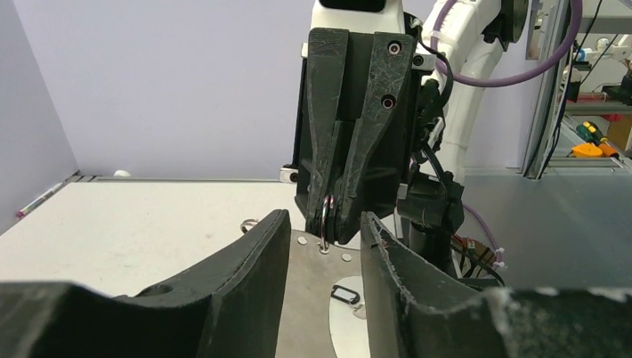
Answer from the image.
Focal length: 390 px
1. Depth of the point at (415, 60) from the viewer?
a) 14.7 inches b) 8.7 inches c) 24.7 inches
b
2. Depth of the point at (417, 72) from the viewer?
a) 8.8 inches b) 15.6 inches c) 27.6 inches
a
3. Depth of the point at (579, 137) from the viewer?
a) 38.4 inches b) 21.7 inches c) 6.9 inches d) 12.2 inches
a
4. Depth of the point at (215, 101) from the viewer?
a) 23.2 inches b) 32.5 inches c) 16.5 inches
b
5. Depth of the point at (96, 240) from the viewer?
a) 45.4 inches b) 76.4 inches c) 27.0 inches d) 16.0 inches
c
